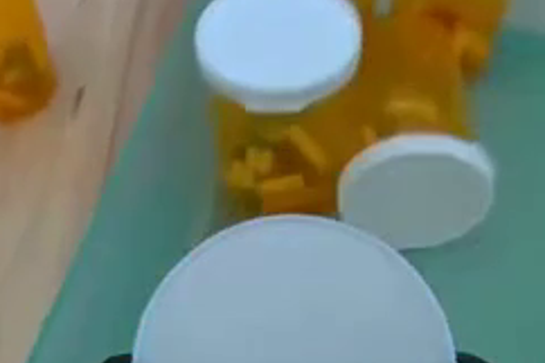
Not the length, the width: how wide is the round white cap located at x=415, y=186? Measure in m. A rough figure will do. Around 0.04 metres
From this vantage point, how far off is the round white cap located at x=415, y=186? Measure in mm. Around 210 millimetres
